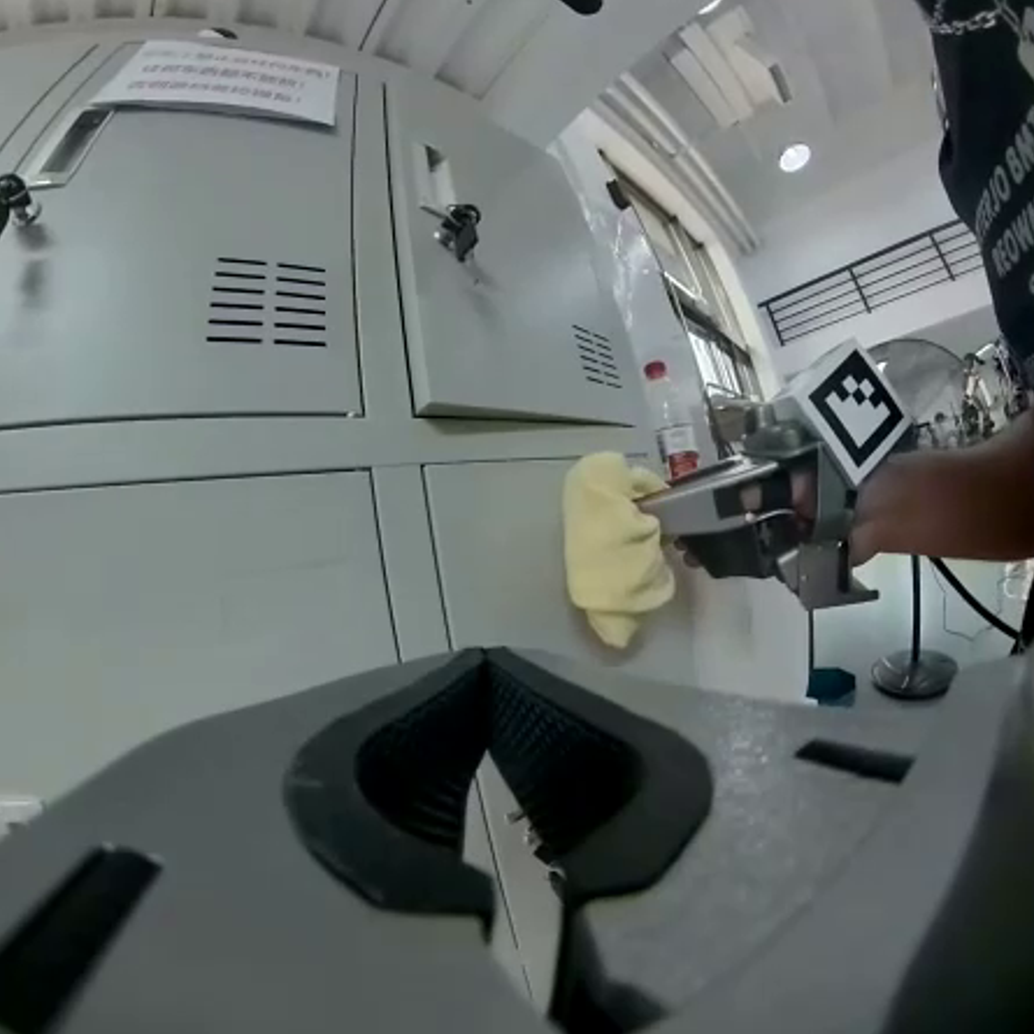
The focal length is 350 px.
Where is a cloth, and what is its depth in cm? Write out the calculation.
Pixel: (621, 577)
Edges: (566, 554), (661, 545)
Apparent size = √((661 - 566)² + (554 - 545)²) = 95 px
True size ≈ 5.8 cm
Depth = focal length · true size / apparent size = 350 · 5.8 / 95 = 21.4 cm
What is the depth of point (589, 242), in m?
0.397
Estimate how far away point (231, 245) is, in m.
0.165
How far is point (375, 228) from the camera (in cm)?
22.3
